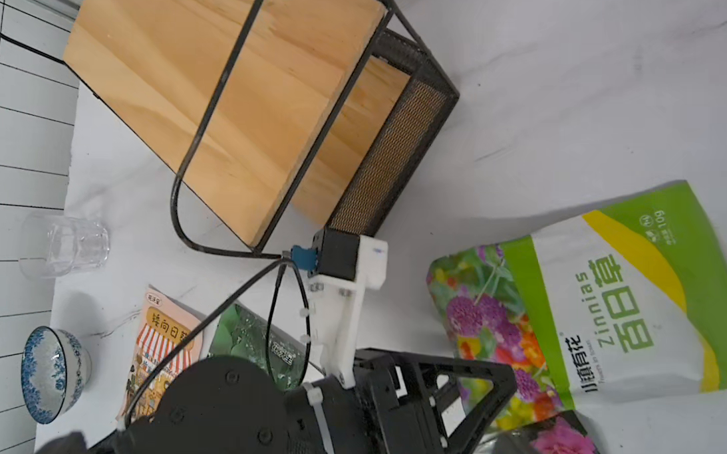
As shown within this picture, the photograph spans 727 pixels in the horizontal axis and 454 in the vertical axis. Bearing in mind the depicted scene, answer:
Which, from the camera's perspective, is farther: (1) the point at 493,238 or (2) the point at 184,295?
(2) the point at 184,295

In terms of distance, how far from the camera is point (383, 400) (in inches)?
9.75

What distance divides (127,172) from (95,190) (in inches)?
3.02

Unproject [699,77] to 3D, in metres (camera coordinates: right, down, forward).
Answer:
(0.214, -0.092, 0.329)

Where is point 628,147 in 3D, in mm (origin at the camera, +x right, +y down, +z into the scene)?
(179, -52, 343)

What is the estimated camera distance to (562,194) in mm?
358

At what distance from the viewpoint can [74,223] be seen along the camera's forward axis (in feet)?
1.830

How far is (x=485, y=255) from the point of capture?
37.1 cm

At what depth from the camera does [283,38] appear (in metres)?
0.261

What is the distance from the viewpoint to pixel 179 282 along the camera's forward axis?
51.8cm

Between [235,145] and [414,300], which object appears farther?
[414,300]

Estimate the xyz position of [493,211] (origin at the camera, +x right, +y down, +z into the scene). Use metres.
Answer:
(0.099, -0.013, 0.376)

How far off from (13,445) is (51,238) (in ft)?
1.231

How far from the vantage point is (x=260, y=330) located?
461 mm

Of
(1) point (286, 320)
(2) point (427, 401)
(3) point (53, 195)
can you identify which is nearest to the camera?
(2) point (427, 401)

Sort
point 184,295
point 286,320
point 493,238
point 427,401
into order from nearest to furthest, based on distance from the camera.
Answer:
point 427,401 → point 493,238 → point 286,320 → point 184,295

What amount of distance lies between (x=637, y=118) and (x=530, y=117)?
0.216ft

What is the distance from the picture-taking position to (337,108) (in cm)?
24.7

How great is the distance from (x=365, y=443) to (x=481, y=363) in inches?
3.17

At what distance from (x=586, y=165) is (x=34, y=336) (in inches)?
26.83

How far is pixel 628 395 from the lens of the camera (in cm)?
33.6

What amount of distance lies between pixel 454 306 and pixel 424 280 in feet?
0.111

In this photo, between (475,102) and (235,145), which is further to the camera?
(475,102)
